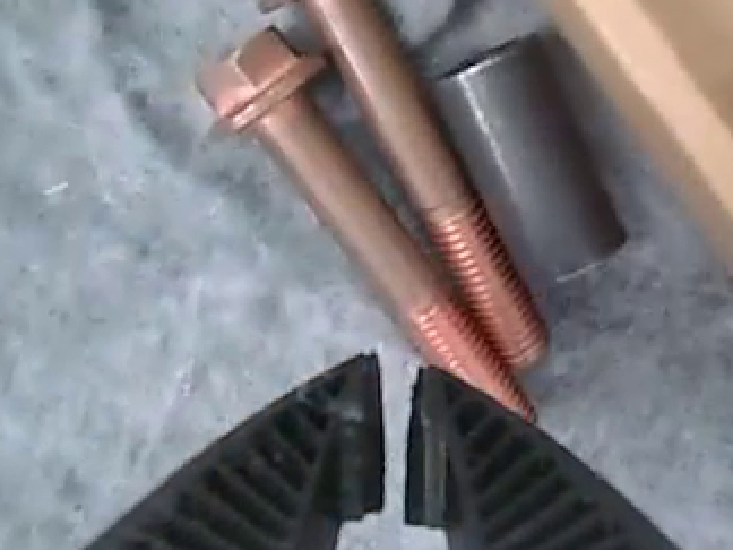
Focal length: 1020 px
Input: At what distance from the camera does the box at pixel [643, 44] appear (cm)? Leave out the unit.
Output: 11.7
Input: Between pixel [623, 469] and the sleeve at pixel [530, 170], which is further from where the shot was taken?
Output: pixel [623, 469]
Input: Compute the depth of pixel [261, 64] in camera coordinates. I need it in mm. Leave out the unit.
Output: 148
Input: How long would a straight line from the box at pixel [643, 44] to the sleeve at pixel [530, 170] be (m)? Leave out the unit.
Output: 0.036
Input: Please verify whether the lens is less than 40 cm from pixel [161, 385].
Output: yes
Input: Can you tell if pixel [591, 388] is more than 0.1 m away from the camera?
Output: yes
